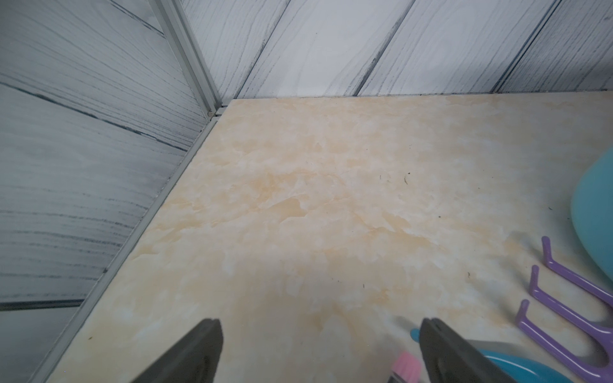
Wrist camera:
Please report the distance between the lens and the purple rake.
5.2 in
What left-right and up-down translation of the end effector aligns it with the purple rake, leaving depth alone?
6.2 in to the right / 2.1 in down
